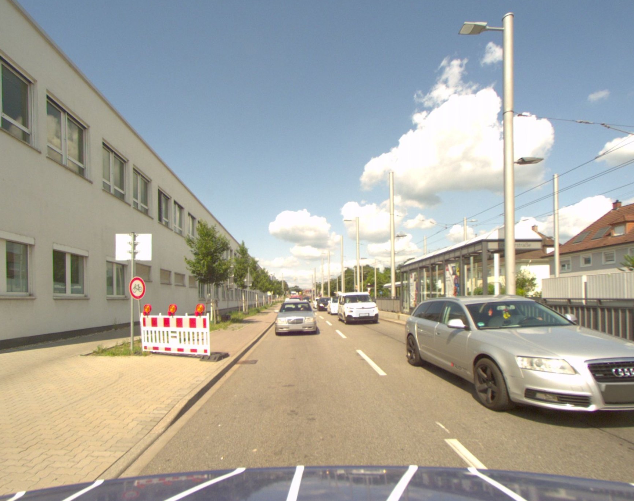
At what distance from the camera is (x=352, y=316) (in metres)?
17.8

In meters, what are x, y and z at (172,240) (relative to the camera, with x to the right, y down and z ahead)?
(-9.75, -0.59, 22.37)

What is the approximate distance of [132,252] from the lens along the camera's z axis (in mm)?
9158

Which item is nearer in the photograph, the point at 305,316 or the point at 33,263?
the point at 33,263

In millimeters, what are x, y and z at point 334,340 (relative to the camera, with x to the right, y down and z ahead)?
(637, 3453, 12446)

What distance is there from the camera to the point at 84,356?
838 cm

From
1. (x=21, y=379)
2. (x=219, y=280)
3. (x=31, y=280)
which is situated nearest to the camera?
(x=21, y=379)

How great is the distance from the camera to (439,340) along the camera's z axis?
5.75 m

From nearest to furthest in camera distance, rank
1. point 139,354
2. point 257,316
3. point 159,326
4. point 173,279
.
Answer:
point 159,326
point 139,354
point 173,279
point 257,316

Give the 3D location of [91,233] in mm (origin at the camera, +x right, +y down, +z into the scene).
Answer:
(-9031, -625, 13129)

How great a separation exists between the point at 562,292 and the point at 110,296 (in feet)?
53.0

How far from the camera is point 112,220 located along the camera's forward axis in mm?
14893

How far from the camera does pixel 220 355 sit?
29.1ft

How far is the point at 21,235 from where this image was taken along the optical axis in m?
9.64

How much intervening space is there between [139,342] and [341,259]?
32.8 meters

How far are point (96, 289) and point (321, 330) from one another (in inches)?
396

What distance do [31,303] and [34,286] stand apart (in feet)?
1.84

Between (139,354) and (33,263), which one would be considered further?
(33,263)

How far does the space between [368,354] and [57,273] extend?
12627mm

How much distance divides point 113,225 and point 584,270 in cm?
4510

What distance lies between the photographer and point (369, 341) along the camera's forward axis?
12.0m

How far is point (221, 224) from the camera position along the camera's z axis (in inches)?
1505

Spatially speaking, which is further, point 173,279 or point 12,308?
point 173,279
